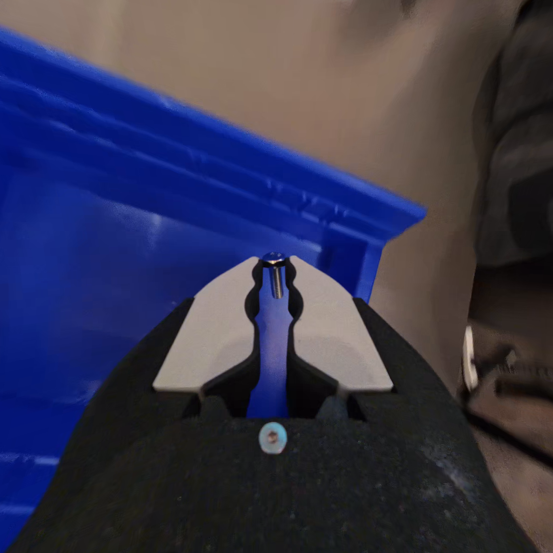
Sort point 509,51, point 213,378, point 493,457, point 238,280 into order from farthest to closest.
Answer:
point 493,457 > point 509,51 > point 238,280 > point 213,378

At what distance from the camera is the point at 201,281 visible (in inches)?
8.05

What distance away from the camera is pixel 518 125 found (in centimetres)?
25.9

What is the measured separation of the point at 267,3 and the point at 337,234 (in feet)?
0.742

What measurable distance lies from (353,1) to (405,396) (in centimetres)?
35.5

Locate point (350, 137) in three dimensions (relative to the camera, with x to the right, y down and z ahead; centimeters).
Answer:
(7.6, -14.2, 23.7)

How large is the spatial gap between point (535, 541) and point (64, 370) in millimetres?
2384

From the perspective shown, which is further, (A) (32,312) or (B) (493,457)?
(B) (493,457)

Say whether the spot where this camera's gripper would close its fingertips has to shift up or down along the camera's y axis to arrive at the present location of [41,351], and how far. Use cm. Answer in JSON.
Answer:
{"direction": "down", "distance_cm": 6.7}

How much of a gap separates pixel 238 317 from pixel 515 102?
39.0cm

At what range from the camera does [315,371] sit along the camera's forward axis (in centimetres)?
6.7

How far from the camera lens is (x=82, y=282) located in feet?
0.604

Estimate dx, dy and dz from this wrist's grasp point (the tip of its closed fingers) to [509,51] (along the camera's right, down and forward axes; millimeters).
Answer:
(266, -246, 120)

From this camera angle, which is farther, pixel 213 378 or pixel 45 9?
pixel 45 9

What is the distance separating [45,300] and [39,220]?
0.061 metres

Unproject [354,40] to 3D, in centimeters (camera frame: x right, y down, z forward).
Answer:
(7.8, -23.8, 23.4)

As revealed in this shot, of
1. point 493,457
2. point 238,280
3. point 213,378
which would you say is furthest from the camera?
point 493,457

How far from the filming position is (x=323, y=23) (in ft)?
0.743

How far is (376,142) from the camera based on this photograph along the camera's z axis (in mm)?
244

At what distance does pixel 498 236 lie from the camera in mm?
260

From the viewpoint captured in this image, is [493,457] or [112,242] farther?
[493,457]

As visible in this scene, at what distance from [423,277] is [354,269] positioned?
0.393 ft

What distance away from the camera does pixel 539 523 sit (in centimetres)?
129.3

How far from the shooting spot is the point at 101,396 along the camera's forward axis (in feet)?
0.198

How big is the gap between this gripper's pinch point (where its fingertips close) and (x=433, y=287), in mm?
216

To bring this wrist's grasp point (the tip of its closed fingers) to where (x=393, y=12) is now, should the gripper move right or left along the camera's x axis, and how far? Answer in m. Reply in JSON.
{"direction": "right", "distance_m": 0.123}

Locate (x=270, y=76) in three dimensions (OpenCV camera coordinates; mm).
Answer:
(-6, -187, 216)
